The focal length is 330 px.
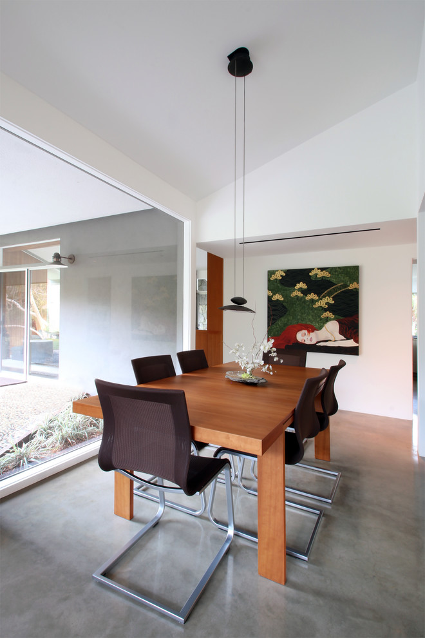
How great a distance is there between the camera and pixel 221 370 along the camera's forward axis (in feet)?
10.6

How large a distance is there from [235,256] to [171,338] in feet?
6.58

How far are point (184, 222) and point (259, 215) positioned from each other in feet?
3.05

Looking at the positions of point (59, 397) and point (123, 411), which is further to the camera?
point (59, 397)

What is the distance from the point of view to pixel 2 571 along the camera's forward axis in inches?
64.6

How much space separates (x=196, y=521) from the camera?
207 cm

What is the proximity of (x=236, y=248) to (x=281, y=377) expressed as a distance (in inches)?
93.3

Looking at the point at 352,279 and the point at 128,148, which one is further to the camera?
the point at 352,279

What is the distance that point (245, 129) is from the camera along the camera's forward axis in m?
3.24

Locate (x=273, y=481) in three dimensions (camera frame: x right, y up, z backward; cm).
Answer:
(30, -80, -164)

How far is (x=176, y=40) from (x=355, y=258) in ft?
11.0

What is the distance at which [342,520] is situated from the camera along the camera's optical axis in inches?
83.3

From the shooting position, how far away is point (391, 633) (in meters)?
1.36

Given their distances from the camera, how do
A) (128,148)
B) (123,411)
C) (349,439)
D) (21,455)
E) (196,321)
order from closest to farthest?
(123,411)
(21,455)
(128,148)
(349,439)
(196,321)

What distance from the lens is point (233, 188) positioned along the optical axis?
4.13m

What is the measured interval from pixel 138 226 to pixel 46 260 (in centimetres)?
115

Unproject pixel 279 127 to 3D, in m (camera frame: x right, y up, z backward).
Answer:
(0.67, 1.94, -3.37)

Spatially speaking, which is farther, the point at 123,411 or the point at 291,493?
the point at 291,493

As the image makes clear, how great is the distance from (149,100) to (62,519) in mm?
3047

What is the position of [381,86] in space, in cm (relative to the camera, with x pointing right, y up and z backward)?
(160, 220, -315)

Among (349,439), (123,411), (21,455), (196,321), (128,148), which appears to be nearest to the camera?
(123,411)

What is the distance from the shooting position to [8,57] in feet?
6.37

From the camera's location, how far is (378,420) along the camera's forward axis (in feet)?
13.9
